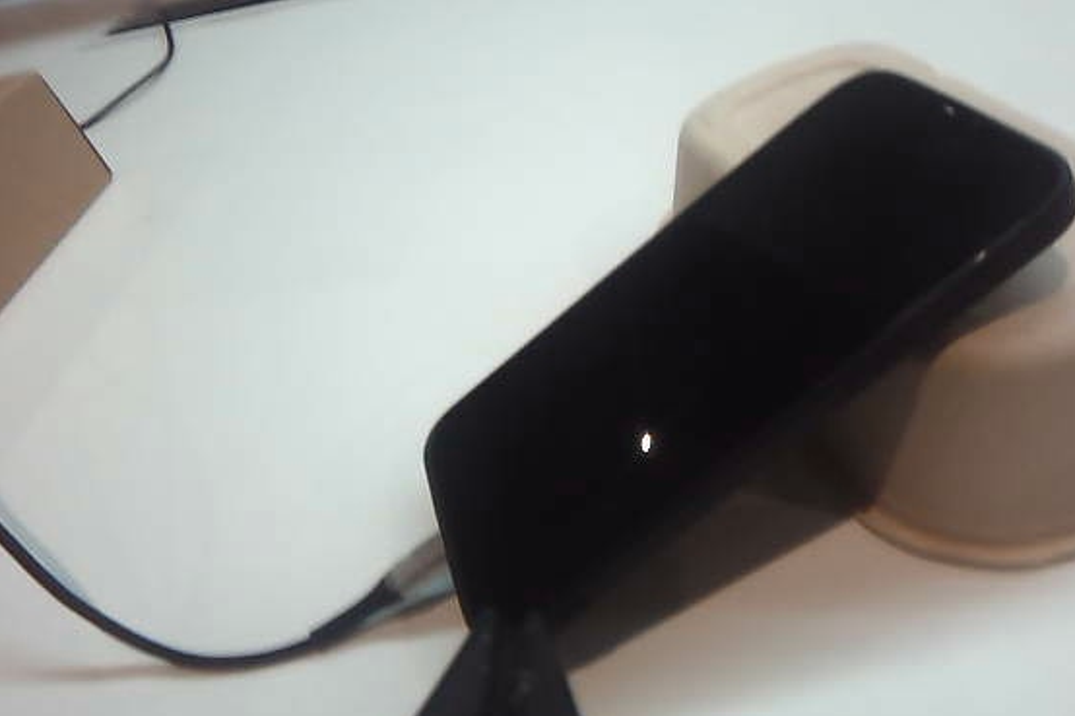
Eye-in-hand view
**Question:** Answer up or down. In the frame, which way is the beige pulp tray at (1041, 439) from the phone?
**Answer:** down

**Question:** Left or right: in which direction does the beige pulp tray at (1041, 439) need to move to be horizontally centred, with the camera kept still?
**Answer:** left

